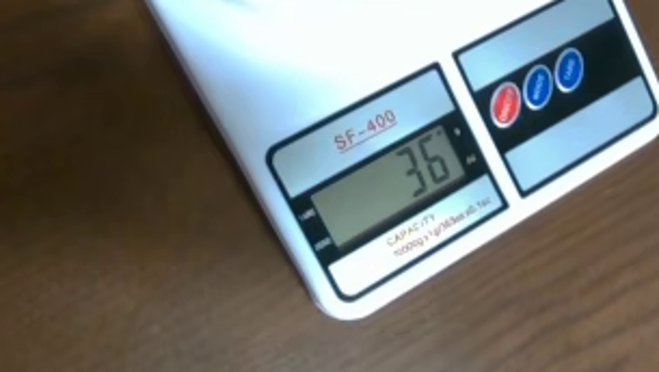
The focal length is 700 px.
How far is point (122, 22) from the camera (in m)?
0.231
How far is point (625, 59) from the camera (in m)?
0.256
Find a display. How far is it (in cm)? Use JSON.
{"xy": [418, 171], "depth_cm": 23.1}
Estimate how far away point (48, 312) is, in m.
0.215
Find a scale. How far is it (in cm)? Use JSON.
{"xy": [422, 107], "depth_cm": 23.2}
